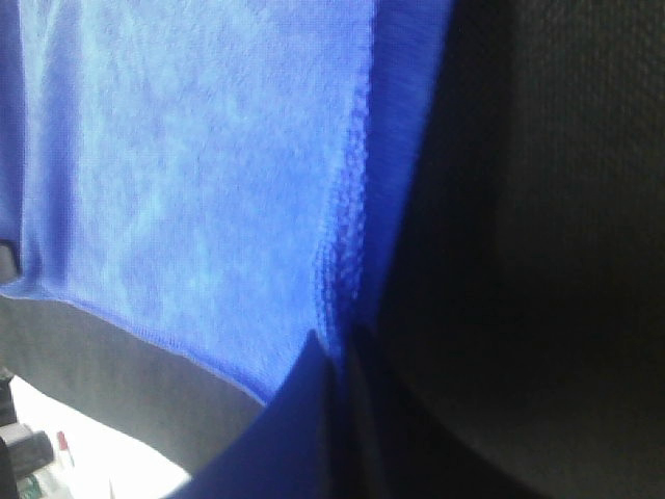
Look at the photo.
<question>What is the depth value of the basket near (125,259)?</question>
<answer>not in the image</answer>
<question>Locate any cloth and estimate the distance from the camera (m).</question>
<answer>(230,156), 0.153m</answer>
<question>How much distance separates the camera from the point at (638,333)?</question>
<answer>0.100m</answer>
